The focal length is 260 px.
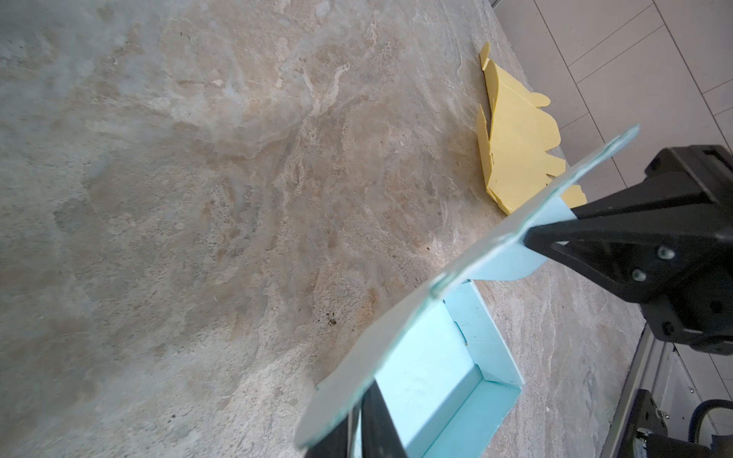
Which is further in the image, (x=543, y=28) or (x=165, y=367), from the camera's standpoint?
(x=543, y=28)

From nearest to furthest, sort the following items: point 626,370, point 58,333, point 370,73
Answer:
point 58,333 → point 370,73 → point 626,370

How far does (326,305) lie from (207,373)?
0.299 ft

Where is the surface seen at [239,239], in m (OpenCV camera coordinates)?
(-0.087, -0.003, 0.195)

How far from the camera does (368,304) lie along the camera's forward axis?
232 millimetres

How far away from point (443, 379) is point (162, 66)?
1.135ft

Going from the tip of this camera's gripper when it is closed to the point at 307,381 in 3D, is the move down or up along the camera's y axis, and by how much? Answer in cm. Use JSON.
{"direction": "down", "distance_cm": 4.6}

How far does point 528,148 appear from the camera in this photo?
0.440 metres

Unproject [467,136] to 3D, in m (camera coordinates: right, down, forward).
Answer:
(0.167, -0.146, 0.374)

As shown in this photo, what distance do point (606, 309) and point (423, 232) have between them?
415 millimetres

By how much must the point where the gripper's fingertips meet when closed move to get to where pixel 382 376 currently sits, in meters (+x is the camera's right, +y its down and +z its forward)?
(0.025, 0.054, 0.122)

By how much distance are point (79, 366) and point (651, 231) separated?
0.317 m

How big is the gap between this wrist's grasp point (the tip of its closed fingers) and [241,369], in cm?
11.5

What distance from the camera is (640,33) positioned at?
17.67 inches

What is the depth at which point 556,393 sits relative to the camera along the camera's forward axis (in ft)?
1.072

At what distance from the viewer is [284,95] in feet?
0.806

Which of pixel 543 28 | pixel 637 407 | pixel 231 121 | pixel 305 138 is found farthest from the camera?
pixel 543 28

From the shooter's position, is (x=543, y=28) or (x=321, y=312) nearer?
(x=321, y=312)

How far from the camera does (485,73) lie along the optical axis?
431mm

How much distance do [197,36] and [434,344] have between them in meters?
0.334

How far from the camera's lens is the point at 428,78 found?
1.195 feet

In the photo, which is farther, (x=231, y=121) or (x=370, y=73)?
(x=370, y=73)

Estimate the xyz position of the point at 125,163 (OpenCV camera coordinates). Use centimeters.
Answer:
(-15.5, -5.2, 17.4)

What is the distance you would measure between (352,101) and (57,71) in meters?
0.229

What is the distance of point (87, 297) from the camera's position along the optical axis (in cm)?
14.9

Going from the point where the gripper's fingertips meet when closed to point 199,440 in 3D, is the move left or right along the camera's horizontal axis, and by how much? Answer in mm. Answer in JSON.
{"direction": "left", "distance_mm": 93}

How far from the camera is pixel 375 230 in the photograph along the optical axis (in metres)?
0.256
